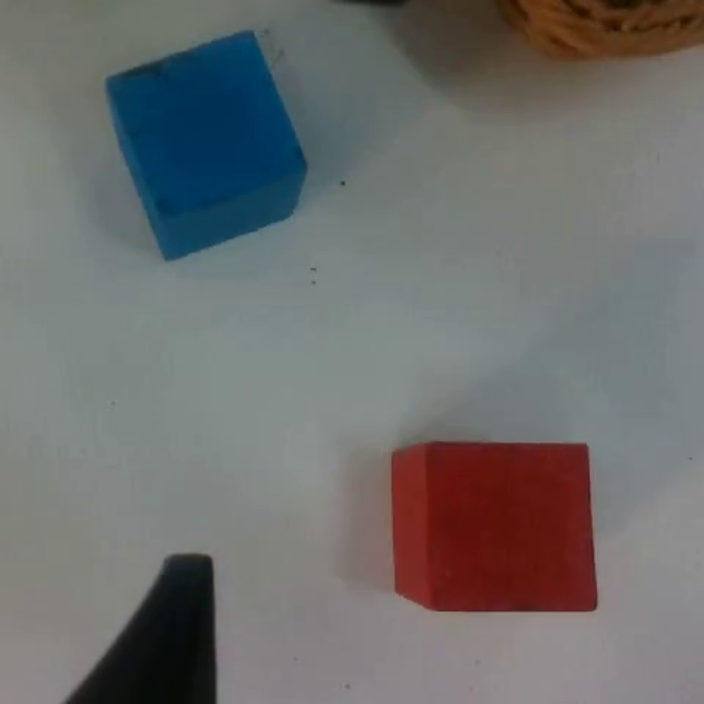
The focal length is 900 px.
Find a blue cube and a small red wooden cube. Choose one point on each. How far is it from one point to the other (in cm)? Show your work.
Blue cube: pixel (206, 141), depth ≈ 27.9 cm
Small red wooden cube: pixel (493, 525), depth ≈ 26.2 cm
Offset in the image plane ≈ 14.3 cm
Depth offset = 27.9 − 26.2 = 1.7 cm
Total distance = √(offset in the image plane² + depth offset²) = √(14.3² + 1.7²) = 14.4 cm
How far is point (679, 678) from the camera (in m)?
0.304
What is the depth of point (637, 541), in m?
0.311
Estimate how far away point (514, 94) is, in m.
0.335
